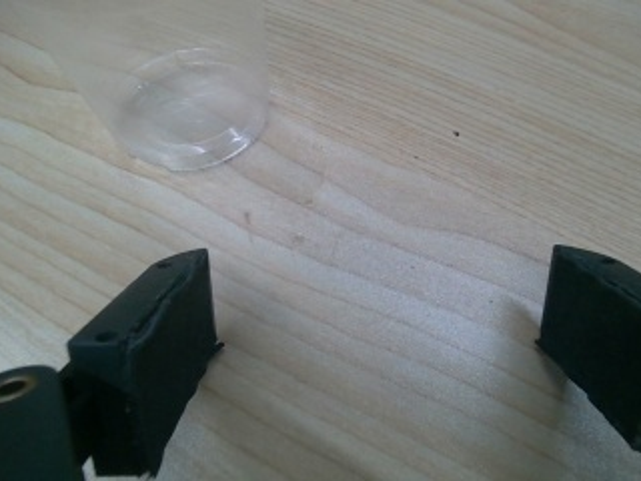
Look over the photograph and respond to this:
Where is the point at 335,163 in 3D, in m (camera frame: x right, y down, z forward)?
(0.005, -0.022, 0.127)

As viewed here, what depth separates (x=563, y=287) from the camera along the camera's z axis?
79 millimetres

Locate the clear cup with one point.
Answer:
(191, 111)

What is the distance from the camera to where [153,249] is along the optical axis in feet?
0.380

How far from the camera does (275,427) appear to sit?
0.093 m

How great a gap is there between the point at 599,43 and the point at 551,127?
48mm

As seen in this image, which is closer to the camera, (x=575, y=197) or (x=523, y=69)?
(x=575, y=197)

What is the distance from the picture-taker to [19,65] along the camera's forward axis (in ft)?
0.507

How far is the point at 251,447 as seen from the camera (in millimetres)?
91

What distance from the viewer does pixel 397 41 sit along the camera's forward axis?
15.3 centimetres

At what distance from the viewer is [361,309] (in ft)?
0.344

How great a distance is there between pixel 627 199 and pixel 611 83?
4.7 cm

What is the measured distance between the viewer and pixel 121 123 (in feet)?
0.412

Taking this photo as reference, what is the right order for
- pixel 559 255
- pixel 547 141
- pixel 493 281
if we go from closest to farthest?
pixel 559 255 → pixel 493 281 → pixel 547 141

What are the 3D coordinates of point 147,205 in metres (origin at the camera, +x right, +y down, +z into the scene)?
(-0.048, -0.010, 0.123)

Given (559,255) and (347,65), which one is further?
(347,65)

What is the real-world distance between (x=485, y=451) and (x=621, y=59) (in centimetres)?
13.9

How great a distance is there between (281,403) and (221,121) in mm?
76
